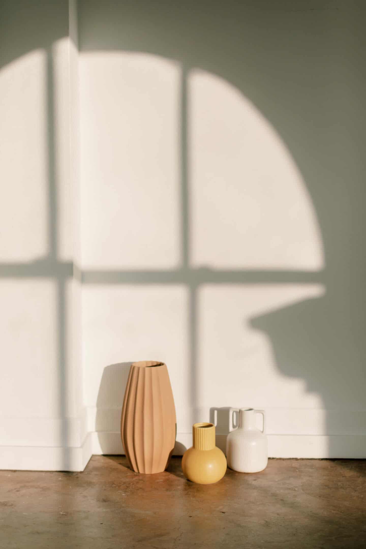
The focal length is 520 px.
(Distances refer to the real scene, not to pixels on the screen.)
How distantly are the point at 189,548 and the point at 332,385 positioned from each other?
1099 millimetres

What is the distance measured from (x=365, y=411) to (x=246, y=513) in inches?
33.2

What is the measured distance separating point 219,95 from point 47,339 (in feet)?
4.50

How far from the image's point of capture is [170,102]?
2.46 meters

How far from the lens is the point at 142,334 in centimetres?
250

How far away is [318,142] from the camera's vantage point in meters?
2.43

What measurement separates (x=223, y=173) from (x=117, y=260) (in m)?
0.65

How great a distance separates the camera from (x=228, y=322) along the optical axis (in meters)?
2.47

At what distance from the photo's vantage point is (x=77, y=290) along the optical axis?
7.92 feet

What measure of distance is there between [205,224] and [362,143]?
81 cm

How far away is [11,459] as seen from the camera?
92.4 inches

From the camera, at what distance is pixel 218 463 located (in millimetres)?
2141

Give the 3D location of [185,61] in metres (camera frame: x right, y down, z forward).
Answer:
(0.01, -0.99, 2.44)

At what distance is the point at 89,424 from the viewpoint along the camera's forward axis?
98.6 inches

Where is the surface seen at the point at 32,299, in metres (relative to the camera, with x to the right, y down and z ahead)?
(-0.68, 0.11, 2.37)

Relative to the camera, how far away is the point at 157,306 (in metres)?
2.49

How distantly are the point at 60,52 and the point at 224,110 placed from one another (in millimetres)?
774

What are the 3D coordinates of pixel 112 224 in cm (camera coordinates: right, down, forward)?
(-33, -24, 250)
